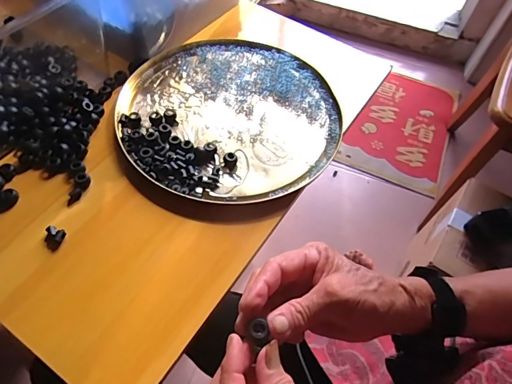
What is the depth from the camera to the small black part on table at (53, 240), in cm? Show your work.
Opposite edges: (59, 229), (51, 251)
Real size across the view ≈ 2.6 cm
Size in pixels = √((59 − 51)² + (251 − 229)²) = 23 px
Focal length ≈ 380 px
Depth = focal length × real size / size in pixels = 380 × 2.6 / 23 = 43.0 cm
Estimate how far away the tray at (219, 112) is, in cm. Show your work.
Opposite edges: (113, 119), (342, 118)
Real size across the view ≈ 31.2 cm
Size in pixels = √((342 − 113)² + (119 − 118)²) = 229 px
Depth = focal length × real size / size in pixels = 380 × 31.2 / 229 = 51.8 cm
